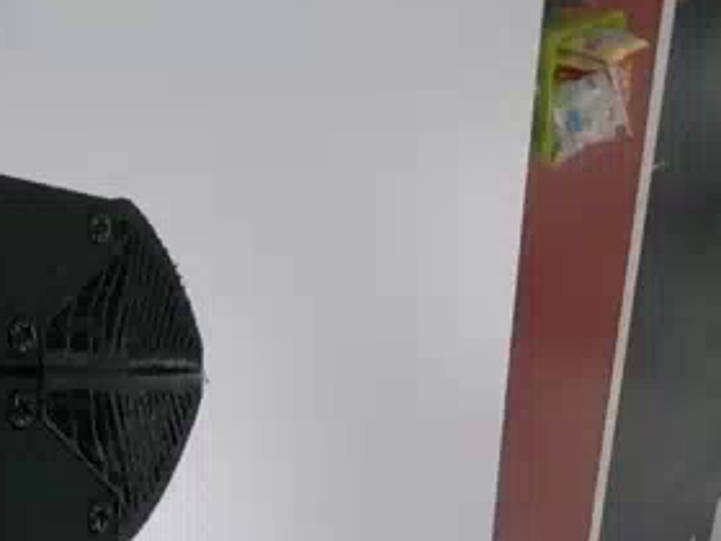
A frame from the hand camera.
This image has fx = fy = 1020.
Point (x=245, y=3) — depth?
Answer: Around 14.7 inches.
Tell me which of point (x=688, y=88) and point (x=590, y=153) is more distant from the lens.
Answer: Point (x=688, y=88).
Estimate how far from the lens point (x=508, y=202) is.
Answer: Around 22.1 inches.
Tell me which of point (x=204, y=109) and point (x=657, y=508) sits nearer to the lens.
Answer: Point (x=204, y=109).
